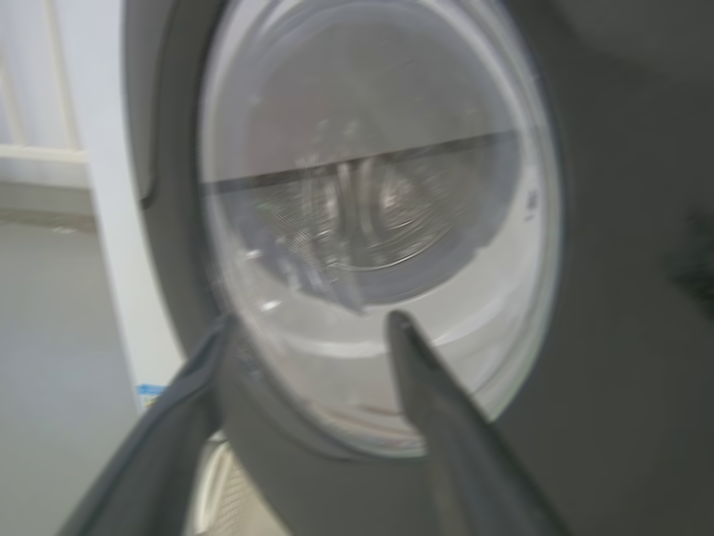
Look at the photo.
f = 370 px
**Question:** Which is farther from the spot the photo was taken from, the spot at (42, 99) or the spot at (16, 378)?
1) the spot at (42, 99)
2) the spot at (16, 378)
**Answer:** 1

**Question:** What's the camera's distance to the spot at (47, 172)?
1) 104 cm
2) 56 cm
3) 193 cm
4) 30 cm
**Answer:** 1

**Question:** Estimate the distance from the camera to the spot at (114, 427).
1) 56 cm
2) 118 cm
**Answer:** 1

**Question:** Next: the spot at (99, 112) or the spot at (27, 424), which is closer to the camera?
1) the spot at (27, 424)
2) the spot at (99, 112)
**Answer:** 2

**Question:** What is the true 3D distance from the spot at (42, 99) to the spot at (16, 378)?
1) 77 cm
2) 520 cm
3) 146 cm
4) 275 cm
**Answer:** 1

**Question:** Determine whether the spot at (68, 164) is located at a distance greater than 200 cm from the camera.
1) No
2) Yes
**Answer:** 1

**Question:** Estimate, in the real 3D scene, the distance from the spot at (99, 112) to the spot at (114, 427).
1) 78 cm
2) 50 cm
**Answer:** 2

